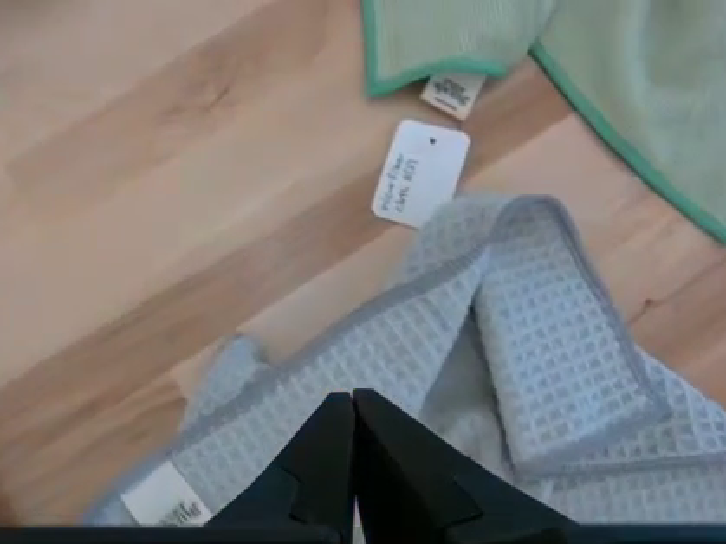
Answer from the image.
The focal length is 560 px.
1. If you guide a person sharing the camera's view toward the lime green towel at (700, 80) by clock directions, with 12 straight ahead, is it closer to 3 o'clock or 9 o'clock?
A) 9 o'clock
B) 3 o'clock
B
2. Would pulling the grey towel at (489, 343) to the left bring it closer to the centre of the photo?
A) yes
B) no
A
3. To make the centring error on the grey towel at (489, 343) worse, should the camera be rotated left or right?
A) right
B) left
B
